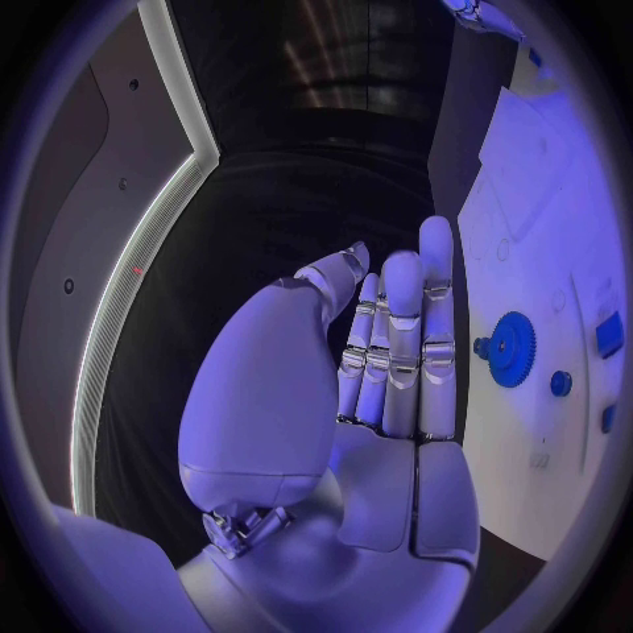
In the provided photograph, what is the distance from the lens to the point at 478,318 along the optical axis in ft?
0.609

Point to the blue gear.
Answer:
(512,348)

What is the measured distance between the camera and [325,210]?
0.786 m

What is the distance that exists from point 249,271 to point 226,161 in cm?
102.1

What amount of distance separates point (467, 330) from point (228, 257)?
0.911 m

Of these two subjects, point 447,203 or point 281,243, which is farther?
point 281,243

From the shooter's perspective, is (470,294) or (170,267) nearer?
(470,294)

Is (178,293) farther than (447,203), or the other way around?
(178,293)

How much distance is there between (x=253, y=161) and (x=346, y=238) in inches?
34.82

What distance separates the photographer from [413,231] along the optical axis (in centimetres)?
69.9

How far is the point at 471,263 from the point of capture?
0.214 meters

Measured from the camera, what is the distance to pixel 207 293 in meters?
0.753

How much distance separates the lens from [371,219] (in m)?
0.741

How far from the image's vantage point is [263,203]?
86.5cm

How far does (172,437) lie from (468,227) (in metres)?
1.120

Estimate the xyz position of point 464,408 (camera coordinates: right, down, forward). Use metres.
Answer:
(0.196, 0.097, 0.181)

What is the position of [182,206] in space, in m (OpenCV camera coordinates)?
(-1.017, -0.669, 1.018)

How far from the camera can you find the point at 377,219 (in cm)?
73.7
